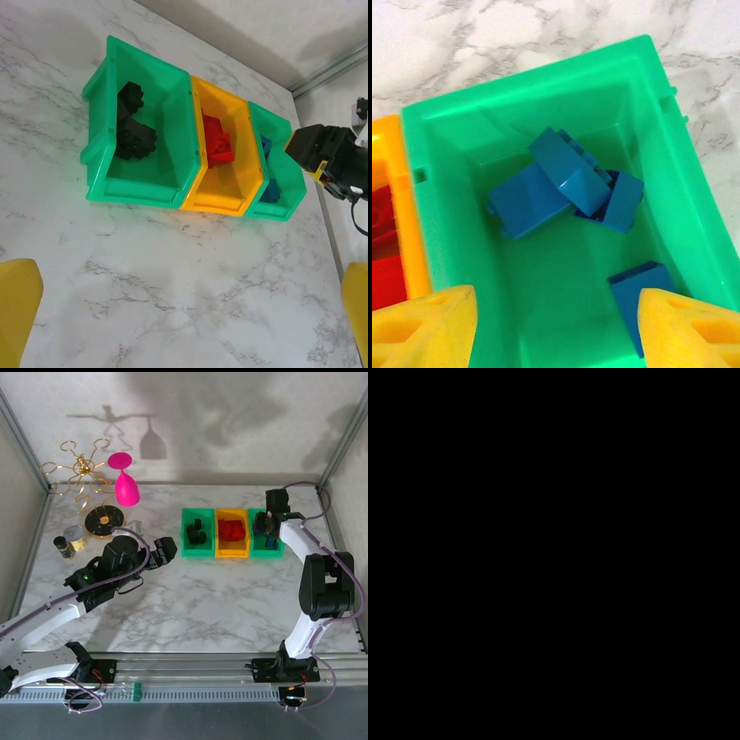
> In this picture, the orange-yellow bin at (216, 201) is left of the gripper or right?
right
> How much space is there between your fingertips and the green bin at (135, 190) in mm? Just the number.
251
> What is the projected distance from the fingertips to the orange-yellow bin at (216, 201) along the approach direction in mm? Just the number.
280
